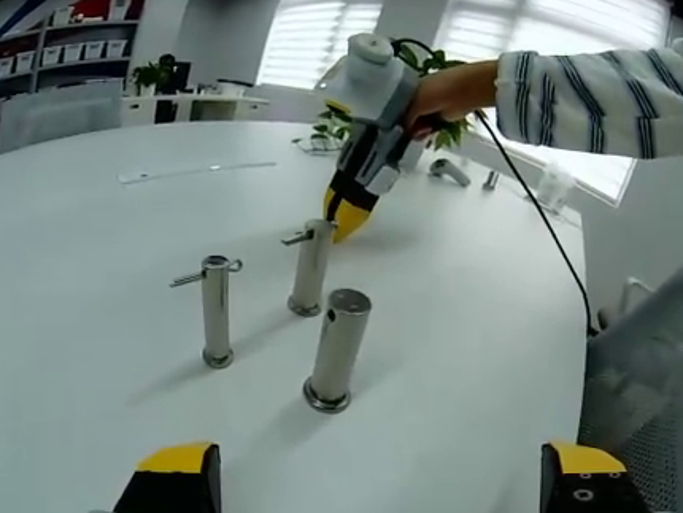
Work out how far the surface at (329, 480) is from the camera's viewpoint. (Unit: millimetres) Number only.
Answer: 128
From the camera, how far is the surface at (610, 443) (millimetres)? Number only.
Answer: 171
Which has the larger distance to the camera, the surface at (132, 107) or the surface at (370, 240)?
Answer: surface at (132, 107)
the camera and the surface at (329, 432) more than 300 millimetres apart? (yes/no)
Answer: no
The surface at (240, 177) farther than the surface at (412, 278) by (millimetres)? Number only.
Answer: 180
What's the distance between the surface at (412, 278) and the surface at (370, 240) (millimetres)? Number only.
Answer: 80
